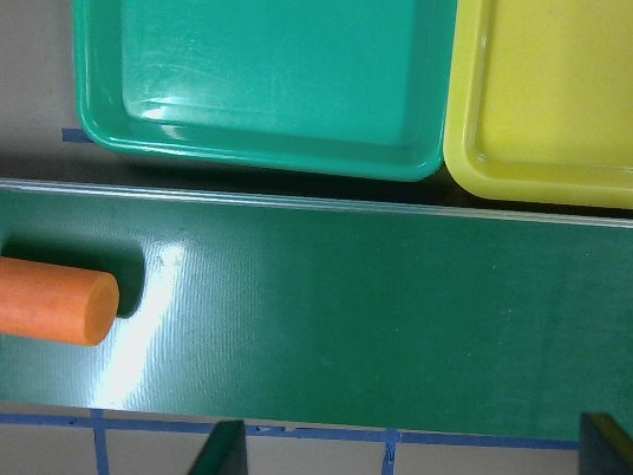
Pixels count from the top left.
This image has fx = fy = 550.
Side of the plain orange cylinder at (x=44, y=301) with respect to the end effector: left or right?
Confirmed: left.

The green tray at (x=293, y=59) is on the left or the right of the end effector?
I'm going with left.

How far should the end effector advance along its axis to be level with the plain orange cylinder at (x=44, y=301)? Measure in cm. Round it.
It's 15 cm.

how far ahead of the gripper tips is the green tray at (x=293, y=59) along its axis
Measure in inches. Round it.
9 in along the approach axis.

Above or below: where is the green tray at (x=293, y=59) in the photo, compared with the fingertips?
In the photo, the green tray at (x=293, y=59) is above the fingertips.

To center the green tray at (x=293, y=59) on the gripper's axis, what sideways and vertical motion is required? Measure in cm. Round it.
You'd move 6 cm left and 15 cm up.

